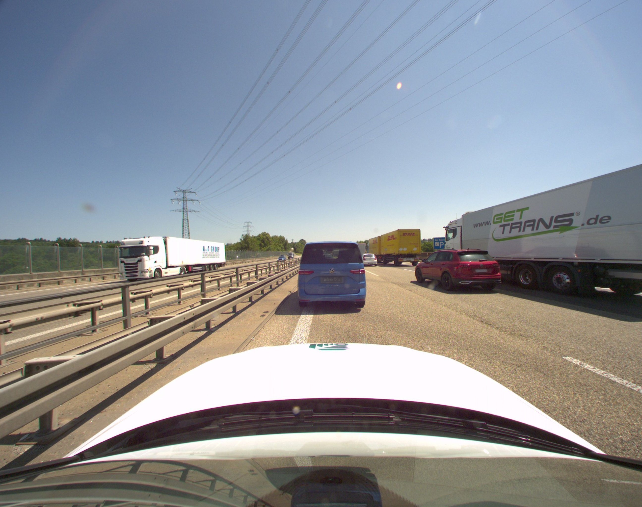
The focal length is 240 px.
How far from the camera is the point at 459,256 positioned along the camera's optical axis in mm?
9154

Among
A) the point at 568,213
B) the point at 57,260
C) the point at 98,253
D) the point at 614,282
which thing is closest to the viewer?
the point at 614,282

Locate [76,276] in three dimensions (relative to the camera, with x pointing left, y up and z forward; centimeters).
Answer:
(2354, -225, 2275)

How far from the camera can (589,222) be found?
285 inches

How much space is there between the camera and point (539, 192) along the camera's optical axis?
8.84 m

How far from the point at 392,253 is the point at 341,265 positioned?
24.3 metres

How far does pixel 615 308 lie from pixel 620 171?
11.8 ft

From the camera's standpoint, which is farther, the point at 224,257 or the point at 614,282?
the point at 224,257

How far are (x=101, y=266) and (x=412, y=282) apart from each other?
1226 inches

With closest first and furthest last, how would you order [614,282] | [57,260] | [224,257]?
1. [614,282]
2. [57,260]
3. [224,257]

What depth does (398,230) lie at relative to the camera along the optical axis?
26.2 m

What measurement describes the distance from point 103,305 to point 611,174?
12.8 meters

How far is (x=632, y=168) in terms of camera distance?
20.2ft

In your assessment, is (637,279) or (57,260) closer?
(637,279)

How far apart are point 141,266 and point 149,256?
109 centimetres

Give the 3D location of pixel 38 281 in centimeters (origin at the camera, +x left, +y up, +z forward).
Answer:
(2237, -223, 1870)

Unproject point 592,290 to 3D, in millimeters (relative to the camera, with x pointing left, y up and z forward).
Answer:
(-8436, -1207, 7579)

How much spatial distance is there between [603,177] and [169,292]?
13190 mm

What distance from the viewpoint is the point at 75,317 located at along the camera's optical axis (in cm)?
464

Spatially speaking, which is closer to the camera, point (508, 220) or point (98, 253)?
point (508, 220)

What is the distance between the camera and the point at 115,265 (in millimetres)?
27546

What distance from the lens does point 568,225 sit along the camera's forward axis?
7.89 metres

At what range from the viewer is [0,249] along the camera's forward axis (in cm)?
1756
